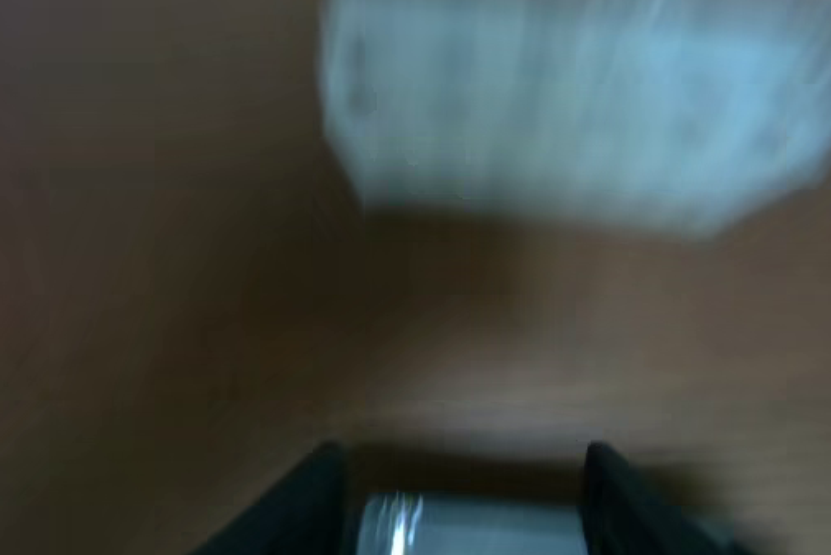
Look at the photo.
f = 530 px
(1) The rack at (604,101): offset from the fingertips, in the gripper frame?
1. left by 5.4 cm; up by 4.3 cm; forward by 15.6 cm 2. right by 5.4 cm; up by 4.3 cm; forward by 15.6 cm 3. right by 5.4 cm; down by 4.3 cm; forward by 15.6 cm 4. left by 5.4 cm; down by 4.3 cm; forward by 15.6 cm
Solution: 2
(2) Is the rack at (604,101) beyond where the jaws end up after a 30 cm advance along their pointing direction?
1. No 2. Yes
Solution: 1
